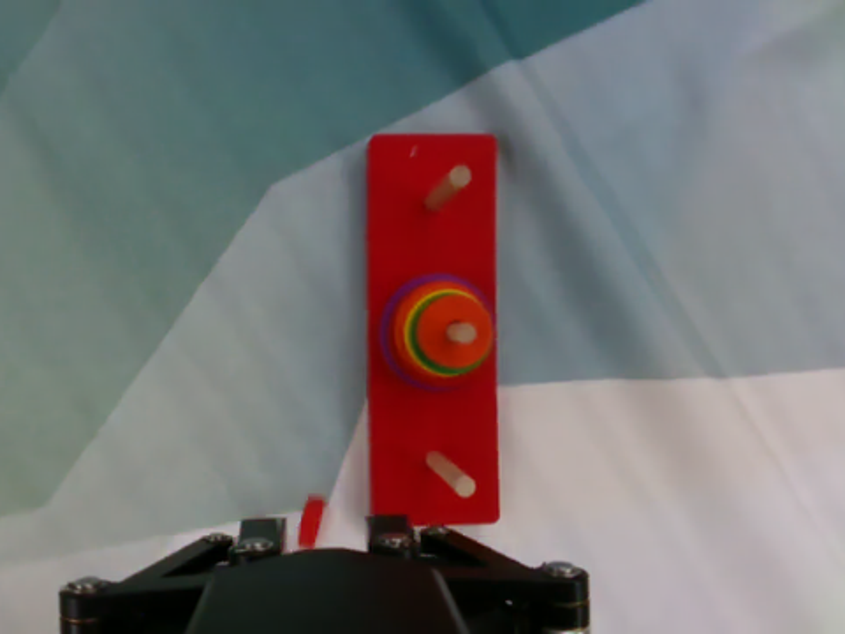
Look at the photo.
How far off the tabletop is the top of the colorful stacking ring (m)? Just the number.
0.06
